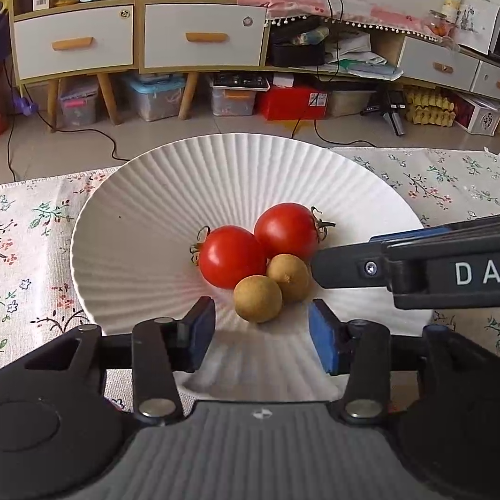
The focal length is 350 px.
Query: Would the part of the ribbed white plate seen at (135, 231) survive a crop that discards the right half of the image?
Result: yes
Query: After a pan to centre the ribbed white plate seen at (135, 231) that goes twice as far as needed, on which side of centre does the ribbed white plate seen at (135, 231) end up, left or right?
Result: right
